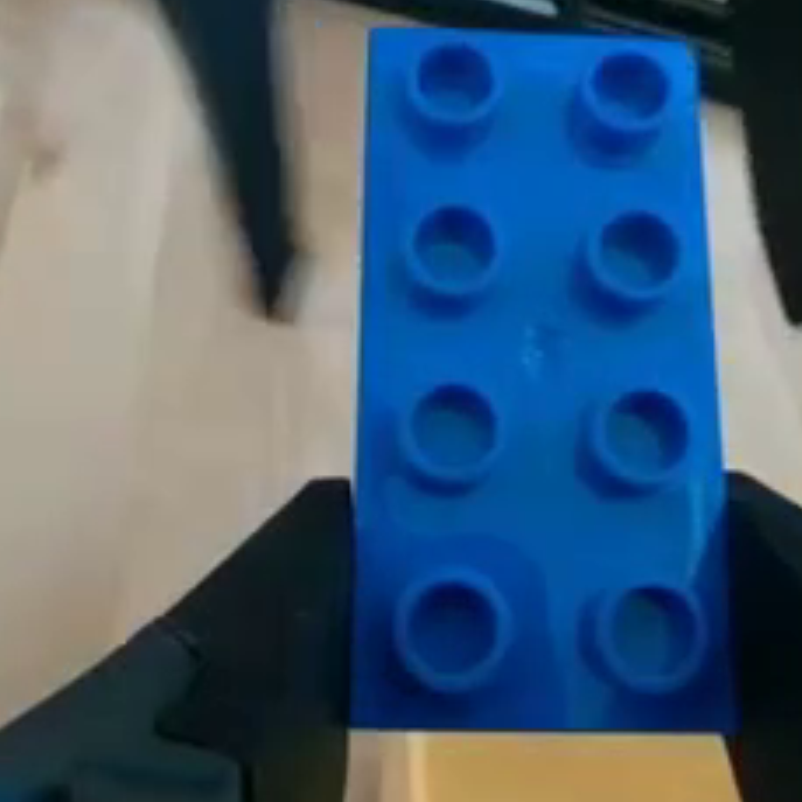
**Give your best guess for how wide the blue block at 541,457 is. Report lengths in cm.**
2.7 centimeters

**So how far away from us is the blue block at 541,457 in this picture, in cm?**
8.4 centimeters

